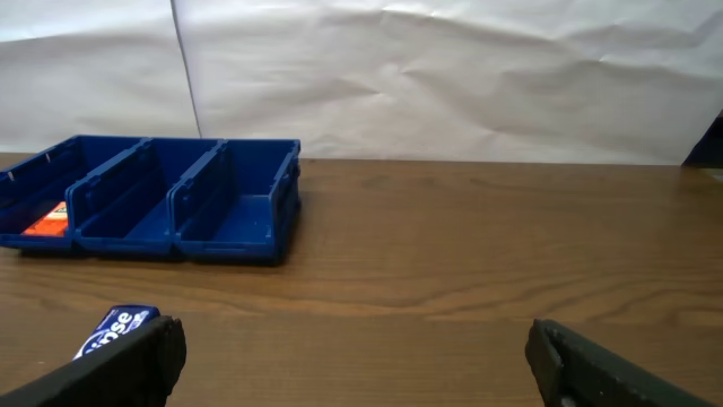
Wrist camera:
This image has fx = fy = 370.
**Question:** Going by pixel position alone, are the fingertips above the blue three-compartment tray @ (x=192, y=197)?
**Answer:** no

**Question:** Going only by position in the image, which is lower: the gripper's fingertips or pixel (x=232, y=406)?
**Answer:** pixel (x=232, y=406)

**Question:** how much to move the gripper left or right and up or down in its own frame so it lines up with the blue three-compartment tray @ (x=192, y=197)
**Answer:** 17.6 centimeters left, 9.6 centimeters down

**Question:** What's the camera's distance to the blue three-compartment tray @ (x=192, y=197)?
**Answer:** 37.6 centimeters

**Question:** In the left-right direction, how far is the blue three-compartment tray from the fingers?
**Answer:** 17.6 centimeters left

